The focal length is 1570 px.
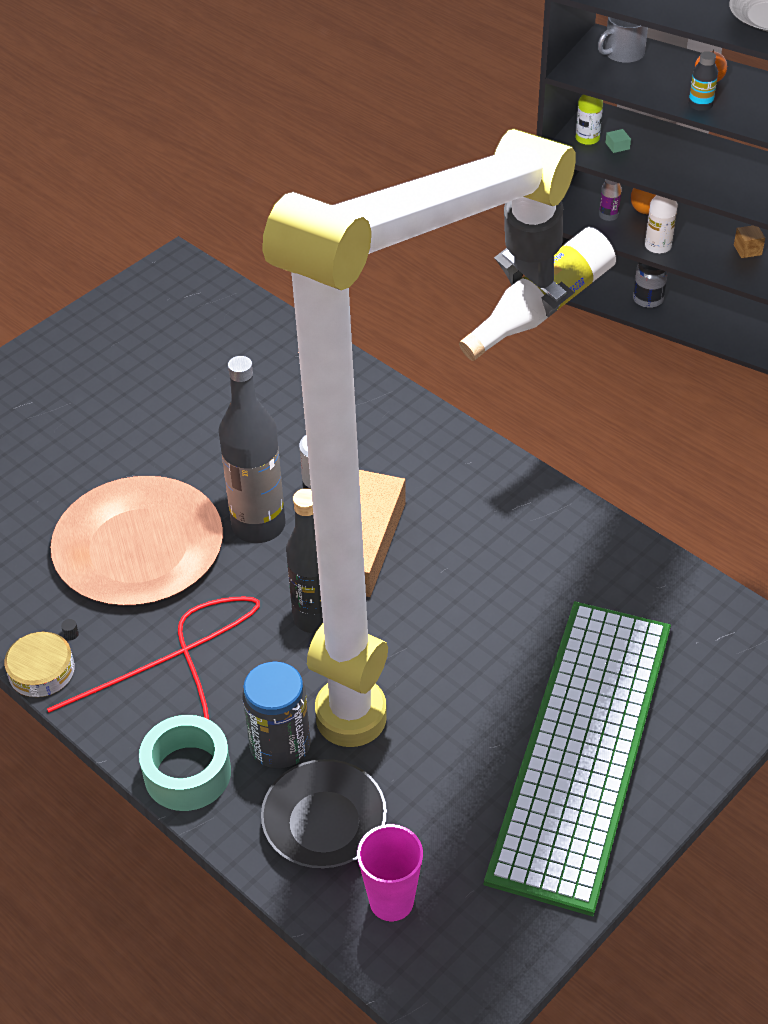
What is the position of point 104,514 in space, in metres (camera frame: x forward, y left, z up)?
(2.205, 0.394, -0.004)

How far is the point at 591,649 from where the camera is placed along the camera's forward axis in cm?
201.8

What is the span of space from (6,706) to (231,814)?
1.103 metres

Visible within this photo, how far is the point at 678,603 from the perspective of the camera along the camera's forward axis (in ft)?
6.850

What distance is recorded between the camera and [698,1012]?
2447 mm

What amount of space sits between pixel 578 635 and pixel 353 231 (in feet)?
2.695

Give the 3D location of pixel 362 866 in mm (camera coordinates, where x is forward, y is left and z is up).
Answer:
(1711, 23, -387)

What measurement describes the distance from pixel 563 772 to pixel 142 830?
103.6cm

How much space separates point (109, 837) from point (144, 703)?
767 mm

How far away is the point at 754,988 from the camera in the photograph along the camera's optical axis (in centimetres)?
247.2

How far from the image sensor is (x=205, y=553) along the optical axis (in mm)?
2143

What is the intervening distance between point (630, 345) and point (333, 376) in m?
2.096

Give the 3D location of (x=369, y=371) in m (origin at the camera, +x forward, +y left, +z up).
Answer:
(2.404, 0.022, 0.216)

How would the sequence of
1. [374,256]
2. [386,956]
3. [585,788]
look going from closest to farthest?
[386,956], [585,788], [374,256]

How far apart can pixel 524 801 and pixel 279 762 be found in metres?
0.300

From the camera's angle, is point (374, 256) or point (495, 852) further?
point (374, 256)

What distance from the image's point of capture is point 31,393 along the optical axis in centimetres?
238.5

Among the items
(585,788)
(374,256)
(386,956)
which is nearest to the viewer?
(386,956)

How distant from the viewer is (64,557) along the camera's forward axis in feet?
7.028

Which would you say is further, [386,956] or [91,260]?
[91,260]

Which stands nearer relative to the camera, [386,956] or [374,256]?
[386,956]

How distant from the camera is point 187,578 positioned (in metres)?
2.112

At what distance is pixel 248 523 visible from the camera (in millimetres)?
2144
